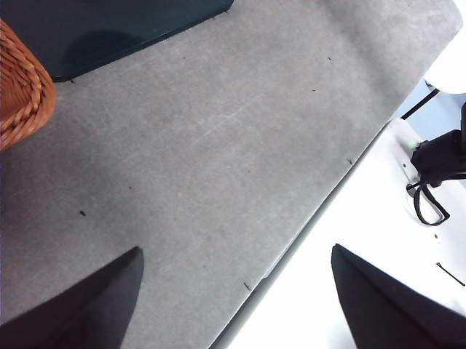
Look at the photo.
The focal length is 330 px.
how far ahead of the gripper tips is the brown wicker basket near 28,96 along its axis 123 millimetres
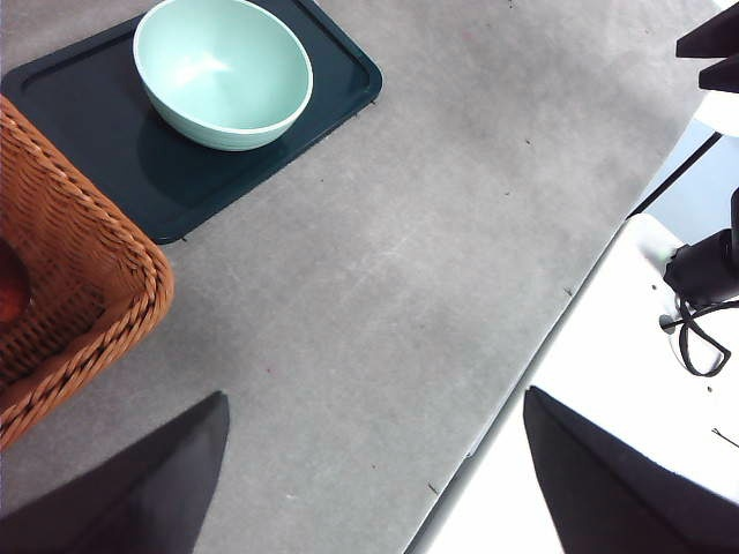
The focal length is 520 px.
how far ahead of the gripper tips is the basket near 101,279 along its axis 192 millimetres
